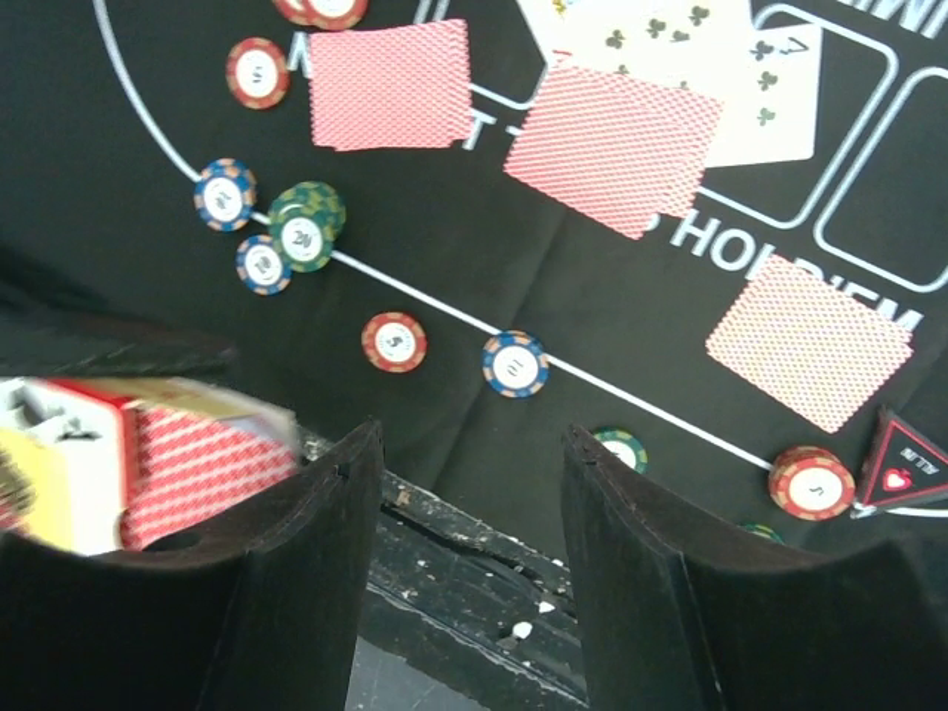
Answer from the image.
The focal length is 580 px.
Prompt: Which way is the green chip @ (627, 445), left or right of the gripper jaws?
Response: right

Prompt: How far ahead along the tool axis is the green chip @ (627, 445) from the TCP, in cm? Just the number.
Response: 11

